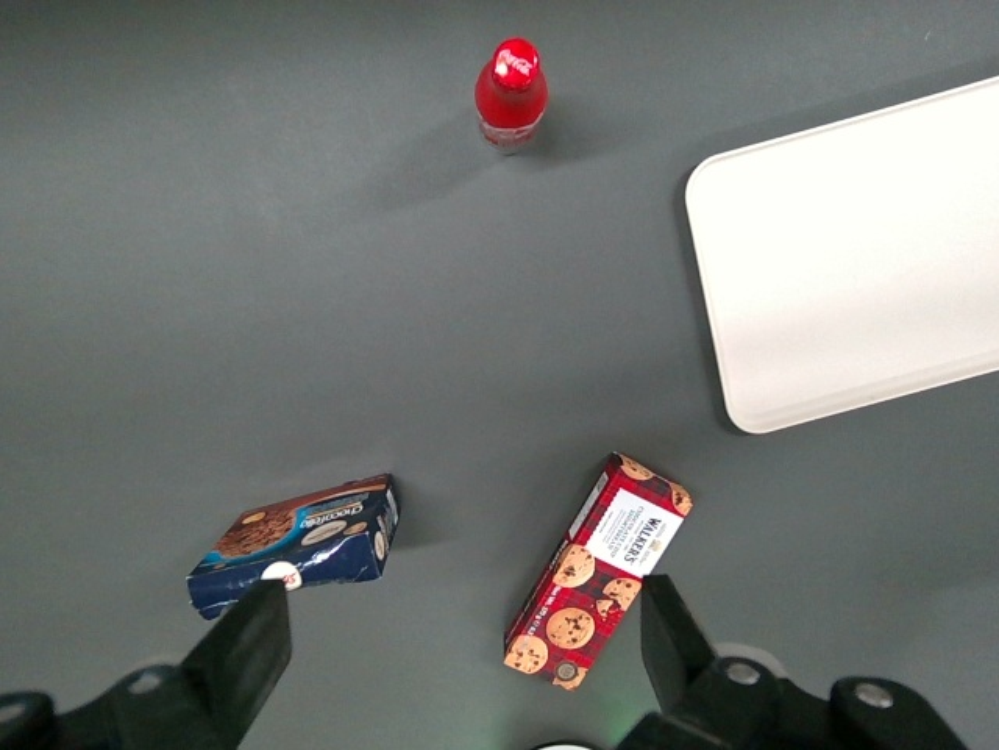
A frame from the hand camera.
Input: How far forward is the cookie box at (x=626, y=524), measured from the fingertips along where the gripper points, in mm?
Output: 382 millimeters
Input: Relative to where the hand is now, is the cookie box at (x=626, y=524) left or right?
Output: Right
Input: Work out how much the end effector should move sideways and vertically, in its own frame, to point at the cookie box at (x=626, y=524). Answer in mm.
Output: 128 millimeters to the right / 144 millimeters down
